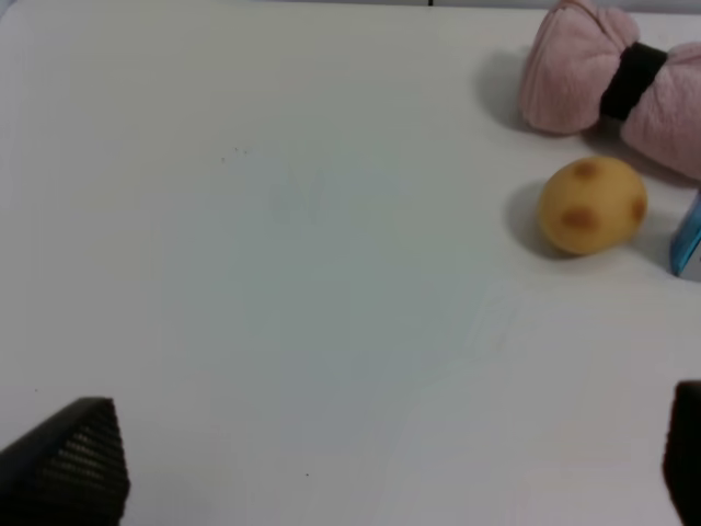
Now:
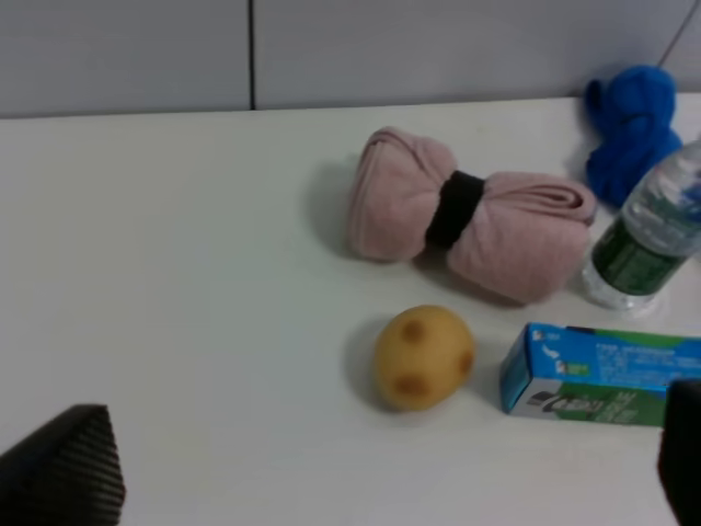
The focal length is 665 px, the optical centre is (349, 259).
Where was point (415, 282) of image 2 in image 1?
[584, 156]
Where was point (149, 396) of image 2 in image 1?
[323, 220]
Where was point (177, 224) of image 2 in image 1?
[356, 93]
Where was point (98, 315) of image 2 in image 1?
[283, 155]
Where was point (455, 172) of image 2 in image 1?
[636, 43]
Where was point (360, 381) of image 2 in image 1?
[523, 231]
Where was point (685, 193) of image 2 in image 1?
out of view
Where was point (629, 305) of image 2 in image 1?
out of view
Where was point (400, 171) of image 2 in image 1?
[581, 31]
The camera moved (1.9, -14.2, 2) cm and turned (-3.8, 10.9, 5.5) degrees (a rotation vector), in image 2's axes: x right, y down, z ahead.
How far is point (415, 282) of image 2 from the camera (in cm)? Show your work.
Same point in image 1: (584, 156)
Lens distortion: small
Corrected for the turn = (584, 156) rotated by (3.8, -10.9, -5.5) degrees = (439, 101)
Shift in y = 101 - 282 = -181 px
Pixels from centre = 101 - 259 = -158 px
Depth = (focal length * move down - pixels from centre * move ahead) / shift = (665 * (-14.2) - (-158) * 2) / (-181) = (-9443 - (-316)) / (-181) = -9127 / (-181) = 50.4 cm
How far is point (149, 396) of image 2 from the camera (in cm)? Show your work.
Same point in image 1: (323, 220)
Lens distortion: small
Corrected for the turn = (323, 220) rotated by (3.8, -10.9, -5.5) degrees = (187, 183)
Shift in y = 183 - 396 = -213 px
Pixels from centre = 183 - 259 = -76 px
Depth = (focal length * move down - pixels from centre * move ahead) / shift = (665 * (-14.2) - (-76) * 2) / (-213) = (-9443 - (-152)) / (-213) = -9291 / (-213) = 43.6 cm
